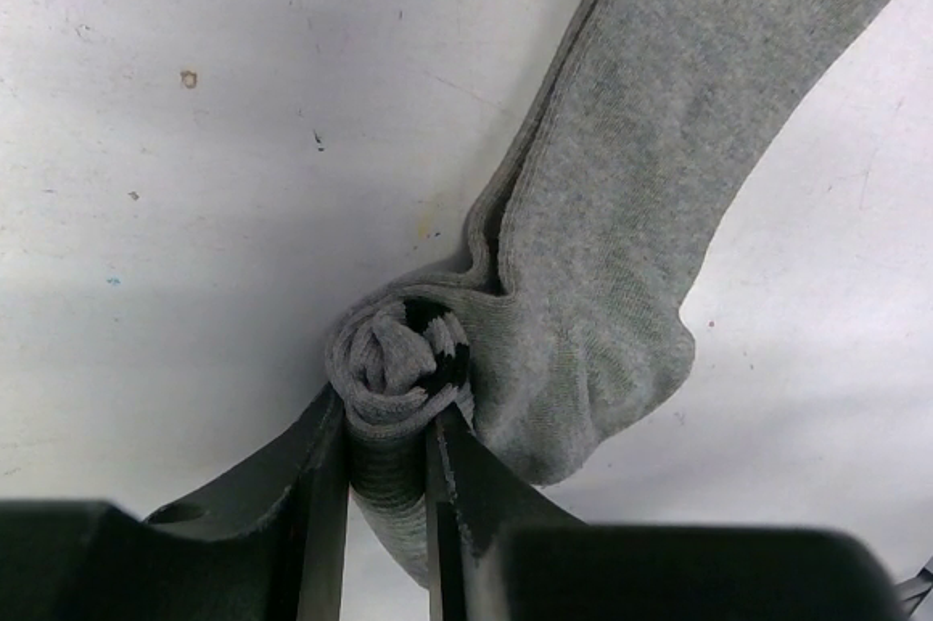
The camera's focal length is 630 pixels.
**State the lateral offset of the grey sock with respect to the gripper tips.
1. right by 71 mm
2. left by 71 mm**
1

**What is the depth gap between the gripper fingertips and the grey sock, along the approach direction only?
1. 62 mm
2. 32 mm**
1

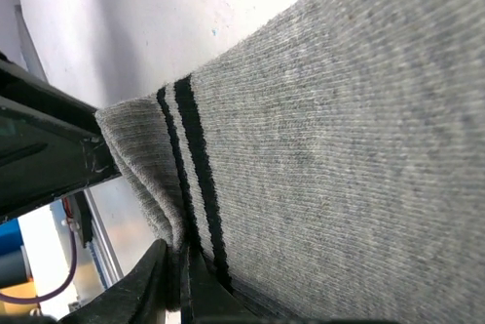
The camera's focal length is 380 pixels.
**State the lateral offset of the sock with respect to the gripper tips.
1. left by 31 mm
2. right by 31 mm**
2

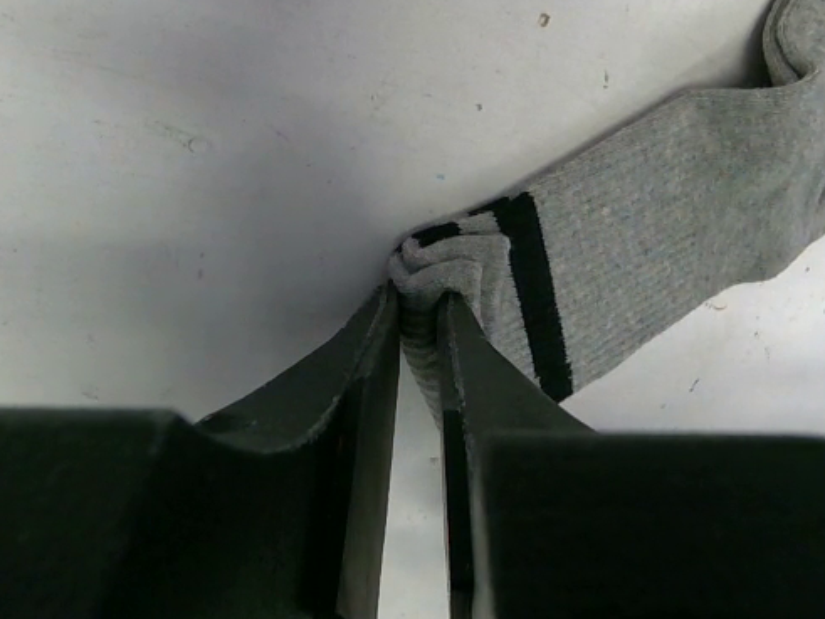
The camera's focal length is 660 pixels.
**State the lateral offset of the grey sock with respect to the gripper tips.
1. left by 75 mm
2. right by 75 mm**
2

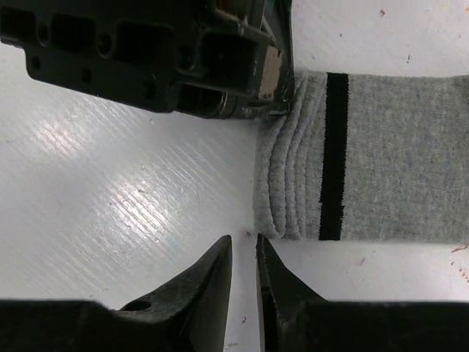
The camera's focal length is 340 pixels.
**State the lateral offset of the sock with respect to the gripper tips.
1. left by 63 mm
2. right by 63 mm**
2

